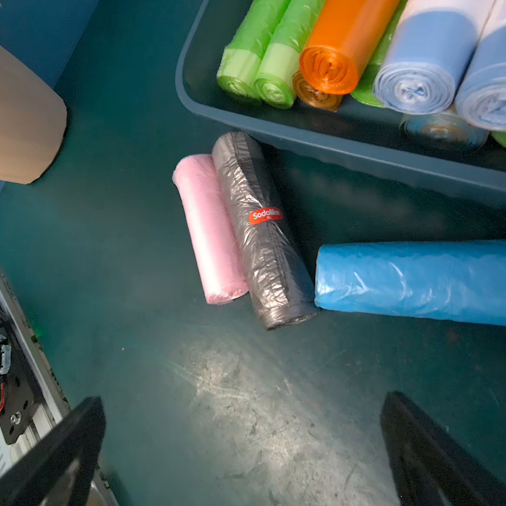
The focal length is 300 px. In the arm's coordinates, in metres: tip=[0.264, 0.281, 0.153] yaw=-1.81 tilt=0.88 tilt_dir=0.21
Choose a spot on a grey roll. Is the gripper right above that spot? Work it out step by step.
Grey roll: at (278, 278)
Going straight down, the gripper lands at: (328, 385)
Offset right in the picture ≈ -0.018 m
Offset up in the picture ≈ 0.067 m
Picture right, in the arm's axes = (cos(yaw), sin(yaw)) = (cos(-1.81), sin(-1.81)) = (-0.237, -0.972)
Picture up, in the arm's axes = (-sin(yaw), cos(yaw)) = (0.972, -0.237)
Move = offset right * picture right + offset up * picture up = -0.018 * (-0.237, -0.972) + 0.067 * (0.972, -0.237) = (0.069, 0.002) m
Target = tip + move = (0.264, 0.281) + (0.069, 0.002) = (0.333, 0.283) m
Distance to move = sqrt(0.069^2 + 0.002^2) = 0.069 m
Lined up (within 0.02 m)? 0.069 >= 0.02, so no
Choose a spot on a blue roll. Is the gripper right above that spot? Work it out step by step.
Blue roll: at (483, 282)
Going straight down, the gripper lands at: (328, 385)
Offset right in the picture ≈ 0.092 m
Offset up in the picture ≈ 0.054 m
Picture right, in the arm's axes = (cos(yaw), sin(yaw)) = (cos(-1.81), sin(-1.81)) = (-0.237, -0.972)
Picture up, in the arm's axes = (-sin(yaw), cos(yaw)) = (0.972, -0.237)
Move = offset right * picture right + offset up * picture up = 0.092 * (-0.237, -0.972) + 0.054 * (0.972, -0.237) = (0.031, -0.102) m
Target = tip + move = (0.264, 0.281) + (0.031, -0.102) = (0.295, 0.179) m
Distance to move = sqrt(0.031^2 + (-0.102)^2) = 0.107 m
Lined up (within 0.02 m)? 0.107 >= 0.02, so no
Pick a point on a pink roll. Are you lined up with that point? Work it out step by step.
Pink roll: at (196, 178)
Going straight down, the gripper lands at: (328, 385)
Offset right in the picture ≈ -0.093 m
Offset up in the picture ≈ 0.161 m
Picture right, in the arm's axes = (cos(yaw), sin(yaw)) = (cos(-1.81), sin(-1.81)) = (-0.237, -0.972)
Picture up, in the arm's axes = (-sin(yaw), cos(yaw)) = (0.972, -0.237)
Move = offset right * picture right + offset up * picture up = -0.093 * (-0.237, -0.972) + 0.161 * (0.972, -0.237) = (0.179, 0.052) m
Target = tip + move = (0.264, 0.281) + (0.179, 0.052) = (0.443, 0.333) m
Distance to move = sqrt(0.179^2 + 0.052^2) = 0.186 m
Lined up (within 0.02 m)? 0.186 >= 0.02, so no
